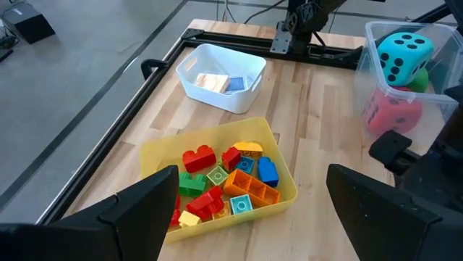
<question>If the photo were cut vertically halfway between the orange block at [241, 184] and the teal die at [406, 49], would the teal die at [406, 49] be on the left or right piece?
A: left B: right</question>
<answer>B</answer>
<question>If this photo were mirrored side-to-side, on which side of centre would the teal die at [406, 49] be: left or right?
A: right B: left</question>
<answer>B</answer>
